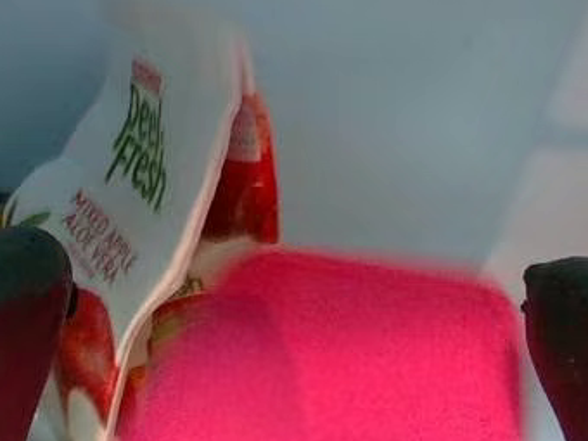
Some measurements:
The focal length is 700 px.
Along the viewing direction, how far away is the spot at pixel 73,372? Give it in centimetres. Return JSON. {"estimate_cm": 15.1}
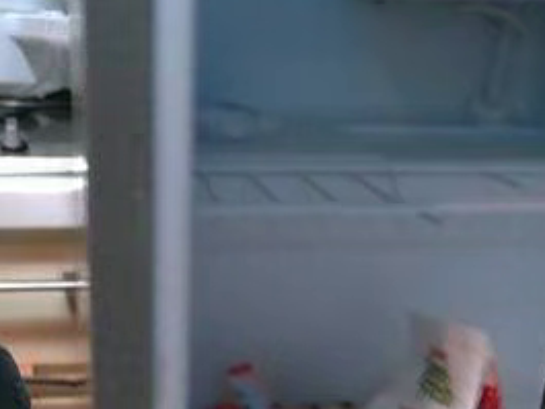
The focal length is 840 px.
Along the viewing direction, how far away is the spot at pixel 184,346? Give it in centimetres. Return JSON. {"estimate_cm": 31.3}
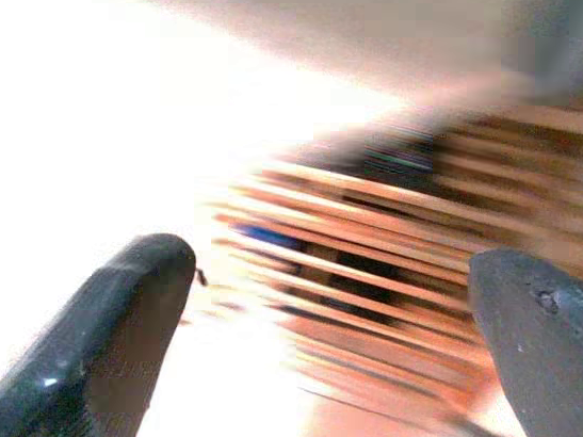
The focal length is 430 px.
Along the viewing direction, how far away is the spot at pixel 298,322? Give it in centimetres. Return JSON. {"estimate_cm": 84.1}
